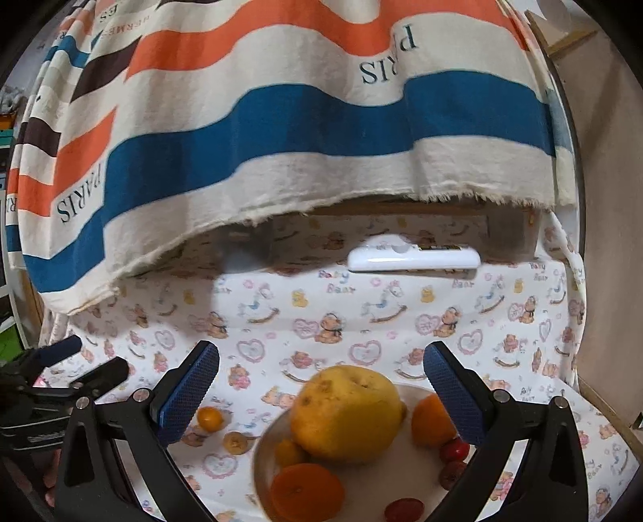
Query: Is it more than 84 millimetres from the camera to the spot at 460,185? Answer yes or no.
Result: yes
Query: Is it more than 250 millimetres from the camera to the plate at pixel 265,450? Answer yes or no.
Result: no
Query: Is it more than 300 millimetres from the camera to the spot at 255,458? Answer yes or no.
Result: no
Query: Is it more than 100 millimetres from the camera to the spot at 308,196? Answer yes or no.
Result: yes
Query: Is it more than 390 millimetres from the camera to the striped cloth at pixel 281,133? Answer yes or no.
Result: no
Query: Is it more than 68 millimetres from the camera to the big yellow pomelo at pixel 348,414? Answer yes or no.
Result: yes
